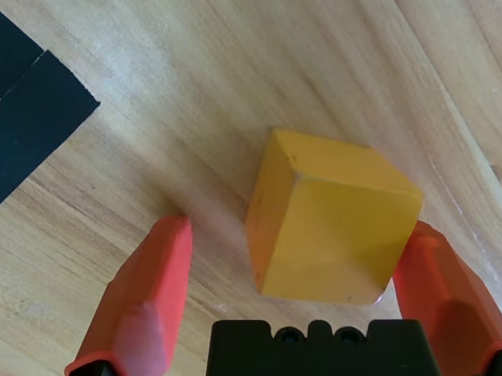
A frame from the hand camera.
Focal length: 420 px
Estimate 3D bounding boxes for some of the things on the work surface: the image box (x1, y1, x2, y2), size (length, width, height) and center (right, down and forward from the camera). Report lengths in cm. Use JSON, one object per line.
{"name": "yellow cube", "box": [246, 129, 423, 304], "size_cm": [3.9, 3.8, 4.2], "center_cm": [2.2, 0.6, 13.0]}

